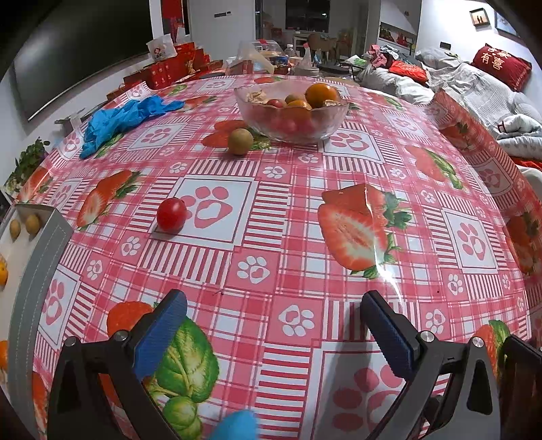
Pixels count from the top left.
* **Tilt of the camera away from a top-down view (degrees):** 39
